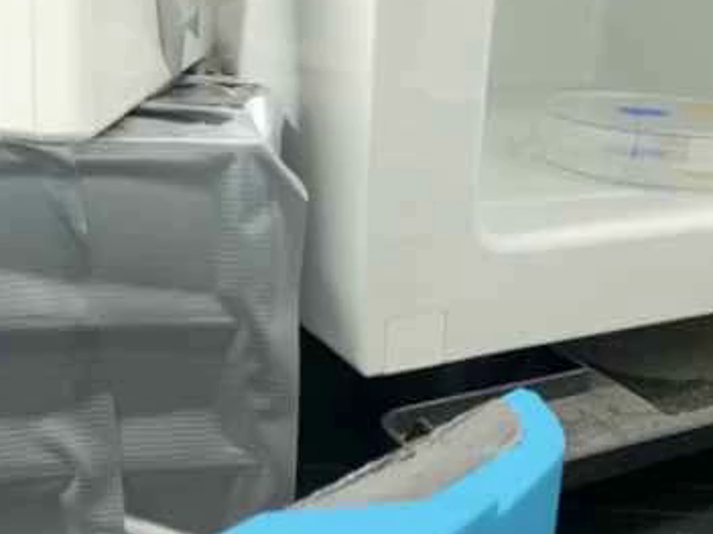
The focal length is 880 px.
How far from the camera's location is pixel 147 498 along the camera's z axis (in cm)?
19.9

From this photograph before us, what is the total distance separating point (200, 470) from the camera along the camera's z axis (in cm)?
19.9

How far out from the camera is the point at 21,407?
188 mm

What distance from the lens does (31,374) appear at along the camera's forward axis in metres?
0.186

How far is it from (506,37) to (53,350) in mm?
384

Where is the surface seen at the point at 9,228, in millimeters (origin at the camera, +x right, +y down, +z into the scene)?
(-67, -7, 176)

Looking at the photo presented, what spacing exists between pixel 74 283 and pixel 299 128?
81mm

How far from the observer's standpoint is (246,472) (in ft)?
0.659

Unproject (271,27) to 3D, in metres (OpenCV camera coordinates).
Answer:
(-0.023, -0.067, 0.251)

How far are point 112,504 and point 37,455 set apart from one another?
1.9 cm

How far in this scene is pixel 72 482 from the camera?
0.195 m

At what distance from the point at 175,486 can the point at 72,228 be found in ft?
0.204

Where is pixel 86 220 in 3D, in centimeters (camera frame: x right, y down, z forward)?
(-5.2, -0.9, 17.7)

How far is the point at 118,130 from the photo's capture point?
18.1 centimetres

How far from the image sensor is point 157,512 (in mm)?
200

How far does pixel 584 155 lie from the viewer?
323mm
